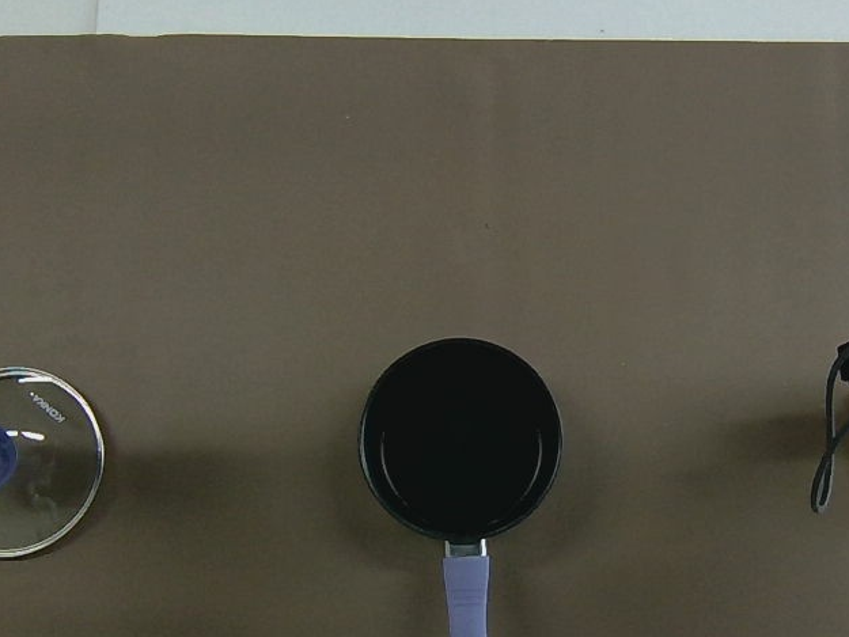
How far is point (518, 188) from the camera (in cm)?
90.8
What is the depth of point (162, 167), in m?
0.903
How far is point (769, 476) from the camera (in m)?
0.874
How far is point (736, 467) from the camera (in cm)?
87.6
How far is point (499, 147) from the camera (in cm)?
92.0
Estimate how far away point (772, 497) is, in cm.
86.8
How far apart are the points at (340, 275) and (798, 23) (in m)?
0.525
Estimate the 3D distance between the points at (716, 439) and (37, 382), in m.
0.638
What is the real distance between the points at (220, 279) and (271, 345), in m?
0.081
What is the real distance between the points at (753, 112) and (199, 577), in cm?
69.7
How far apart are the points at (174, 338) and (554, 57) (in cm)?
46.4
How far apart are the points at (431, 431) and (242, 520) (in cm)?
19.3
